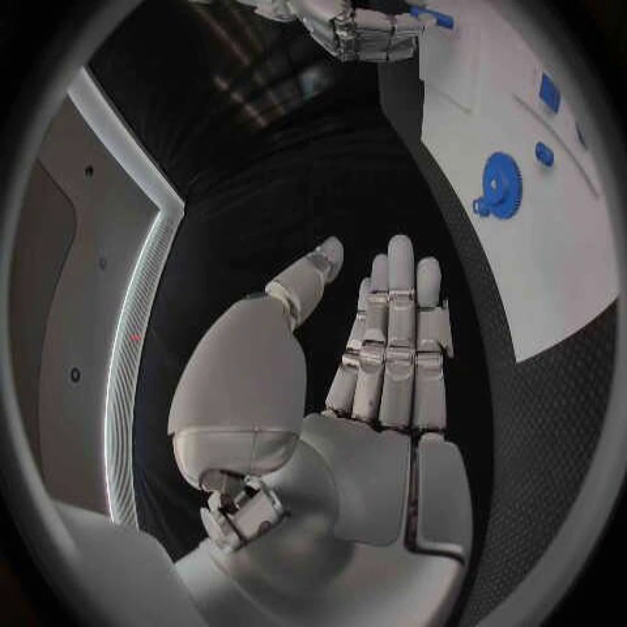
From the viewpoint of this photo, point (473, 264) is 197 mm away.
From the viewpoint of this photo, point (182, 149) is 919 mm away.
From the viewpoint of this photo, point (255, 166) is 1002 mm away.
